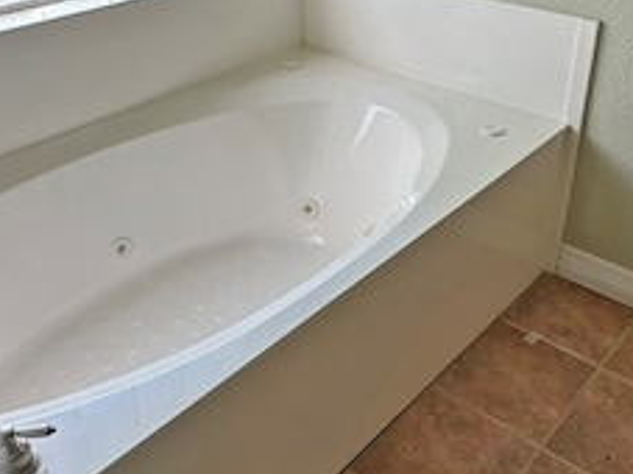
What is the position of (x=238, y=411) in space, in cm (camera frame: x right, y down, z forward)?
(-12, 28, 121)

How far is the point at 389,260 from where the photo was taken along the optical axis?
1.41 metres

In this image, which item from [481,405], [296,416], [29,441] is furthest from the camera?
[481,405]

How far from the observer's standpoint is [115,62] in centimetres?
192

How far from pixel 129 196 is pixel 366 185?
26.0 inches

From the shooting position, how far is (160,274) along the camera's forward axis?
201 centimetres

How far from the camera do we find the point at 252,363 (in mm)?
1184

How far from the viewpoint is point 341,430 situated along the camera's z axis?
4.94 feet

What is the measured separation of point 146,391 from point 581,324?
49.9 inches

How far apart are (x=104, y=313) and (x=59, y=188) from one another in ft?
1.12

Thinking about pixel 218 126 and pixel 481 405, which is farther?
pixel 218 126

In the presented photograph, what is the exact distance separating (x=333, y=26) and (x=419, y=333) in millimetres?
1153

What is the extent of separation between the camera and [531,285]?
6.75ft

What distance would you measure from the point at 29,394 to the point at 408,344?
863 mm

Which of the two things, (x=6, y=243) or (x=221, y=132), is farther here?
(x=221, y=132)

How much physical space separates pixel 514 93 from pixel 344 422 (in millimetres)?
1016

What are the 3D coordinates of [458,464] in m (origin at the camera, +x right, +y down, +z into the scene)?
(0.32, 0.49, 1.57)

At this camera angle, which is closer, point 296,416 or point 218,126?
point 296,416

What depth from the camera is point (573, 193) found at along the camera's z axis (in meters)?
1.94

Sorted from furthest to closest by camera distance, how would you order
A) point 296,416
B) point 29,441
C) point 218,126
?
point 218,126
point 296,416
point 29,441

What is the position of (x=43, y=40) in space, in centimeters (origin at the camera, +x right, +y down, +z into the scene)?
(-65, -48, 174)

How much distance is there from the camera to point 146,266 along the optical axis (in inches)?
79.1

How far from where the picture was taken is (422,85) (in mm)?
2102
